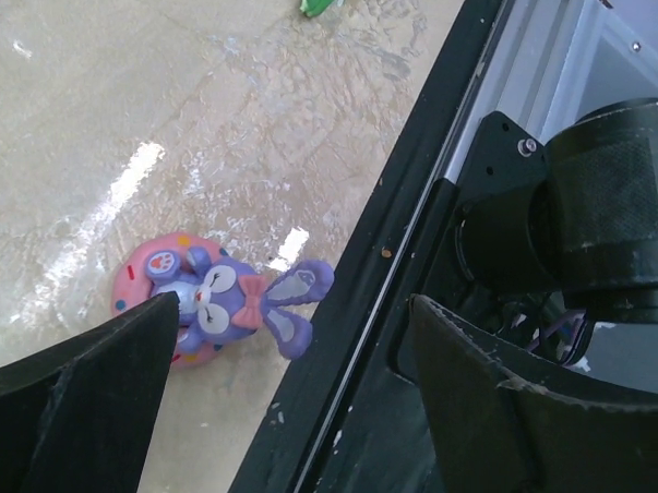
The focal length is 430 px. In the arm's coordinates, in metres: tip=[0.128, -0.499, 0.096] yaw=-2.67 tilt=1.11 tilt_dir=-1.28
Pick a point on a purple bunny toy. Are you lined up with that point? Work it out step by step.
Purple bunny toy: at (227, 301)
Going straight down, the gripper lands at: (272, 309)
Error right in the image ≈ -0.017 m
Error up in the image ≈ 0.004 m
Image right, in the arm's axes = (cos(yaw), sin(yaw)) = (cos(-2.67), sin(-2.67)) = (-0.891, -0.454)
Image up, in the arm's axes = (-sin(yaw), cos(yaw)) = (0.454, -0.891)
Move = error right × image right + error up × image up = -0.017 × (-0.891, -0.454) + 0.004 × (0.454, -0.891) = (0.017, 0.004) m
New position = tip + move = (0.128, -0.499) + (0.017, 0.004) = (0.145, -0.495) m
Length of the move = √(0.017² + 0.004²) = 0.017 m
Lined up (within 0.02 m)? 0.017 < 0.02, so yes
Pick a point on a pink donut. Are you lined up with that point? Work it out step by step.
Pink donut: at (132, 286)
Going straight down, the gripper lands at: (272, 309)
Error right in the image ≈ -0.055 m
Error up in the image ≈ 0.011 m
Image right, in the arm's axes = (cos(yaw), sin(yaw)) = (cos(-2.67), sin(-2.67)) = (-0.891, -0.454)
Image up, in the arm's axes = (-sin(yaw), cos(yaw)) = (0.454, -0.891)
Move = error right × image right + error up × image up = -0.055 × (-0.891, -0.454) + 0.011 × (0.454, -0.891) = (0.054, 0.015) m
New position = tip + move = (0.128, -0.499) + (0.054, 0.015) = (0.182, -0.484) m
Length of the move = √(0.054² + 0.015²) = 0.056 m
Lined up (within 0.02 m)? 0.056 ≥ 0.02, so no
